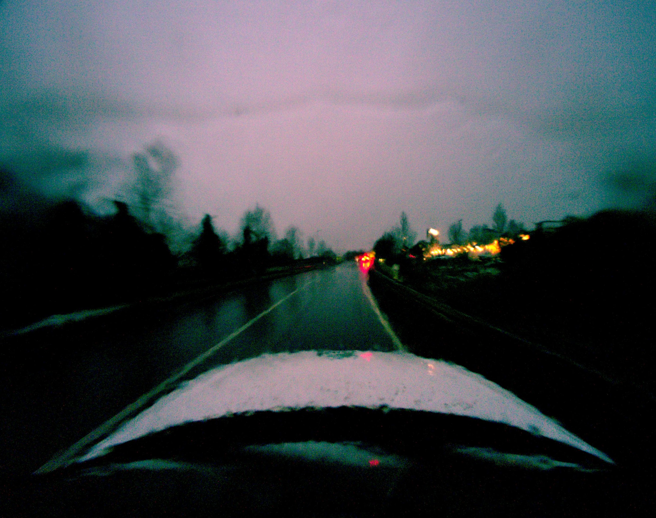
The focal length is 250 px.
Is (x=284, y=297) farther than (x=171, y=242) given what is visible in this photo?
No

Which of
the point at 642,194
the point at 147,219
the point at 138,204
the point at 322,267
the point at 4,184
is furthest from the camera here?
the point at 322,267

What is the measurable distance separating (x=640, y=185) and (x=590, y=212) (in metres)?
1.91

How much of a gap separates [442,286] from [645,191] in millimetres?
8845

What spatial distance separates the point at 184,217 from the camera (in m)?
13.1

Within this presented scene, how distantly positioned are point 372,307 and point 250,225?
22.4 metres

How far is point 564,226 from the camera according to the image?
10.6 m

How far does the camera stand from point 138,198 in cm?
1173

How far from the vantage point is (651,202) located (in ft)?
23.0

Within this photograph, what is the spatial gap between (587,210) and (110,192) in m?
20.7

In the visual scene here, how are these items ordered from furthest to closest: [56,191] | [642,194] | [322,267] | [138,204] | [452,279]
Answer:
1. [322,267]
2. [56,191]
3. [452,279]
4. [138,204]
5. [642,194]

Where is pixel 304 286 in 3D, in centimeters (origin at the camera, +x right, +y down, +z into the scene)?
(-163, 165, 1396)

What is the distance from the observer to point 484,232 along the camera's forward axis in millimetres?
39096

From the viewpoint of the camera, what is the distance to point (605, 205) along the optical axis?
369 inches

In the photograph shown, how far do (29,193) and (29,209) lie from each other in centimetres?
138

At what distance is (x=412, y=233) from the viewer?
79.7 ft

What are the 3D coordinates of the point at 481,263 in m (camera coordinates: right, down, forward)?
(23.47, 0.86, 38.75)

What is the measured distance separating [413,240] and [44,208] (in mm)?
33737

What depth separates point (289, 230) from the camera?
42.5 meters

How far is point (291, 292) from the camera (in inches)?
428

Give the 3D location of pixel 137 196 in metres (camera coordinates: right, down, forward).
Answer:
(-9.68, -2.99, 12.15)

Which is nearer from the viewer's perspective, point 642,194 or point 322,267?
point 642,194
